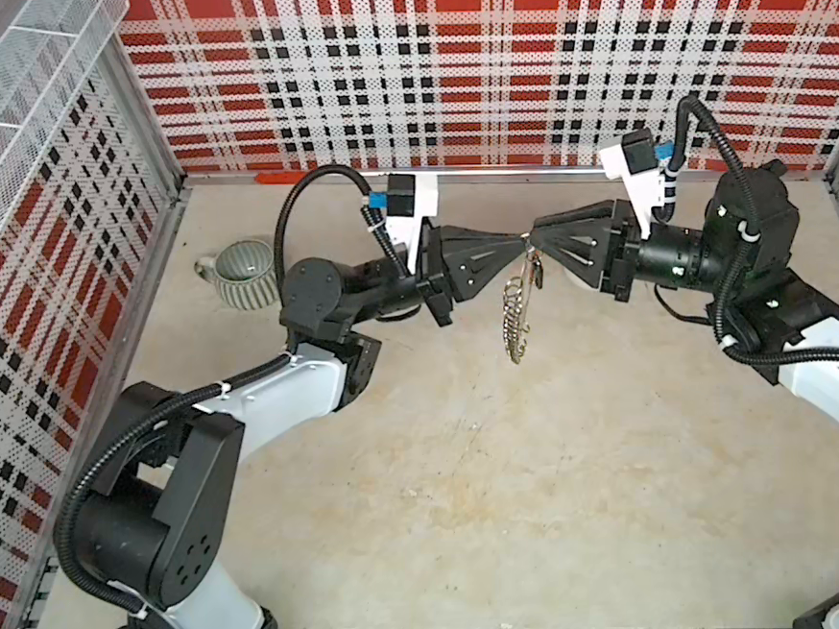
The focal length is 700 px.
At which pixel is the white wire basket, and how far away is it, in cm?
(74, 17), 91.9 cm
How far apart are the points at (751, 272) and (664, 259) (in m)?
0.077
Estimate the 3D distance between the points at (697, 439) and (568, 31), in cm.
62.6
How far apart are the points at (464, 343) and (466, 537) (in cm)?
27.5
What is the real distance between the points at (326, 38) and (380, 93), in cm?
13.1
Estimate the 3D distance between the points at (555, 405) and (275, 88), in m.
0.678
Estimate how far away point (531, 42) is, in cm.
109.9
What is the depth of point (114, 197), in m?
1.124
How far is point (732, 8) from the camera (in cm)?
105.2
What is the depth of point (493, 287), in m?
0.701
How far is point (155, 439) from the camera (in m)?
0.518
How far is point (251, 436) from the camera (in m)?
0.542
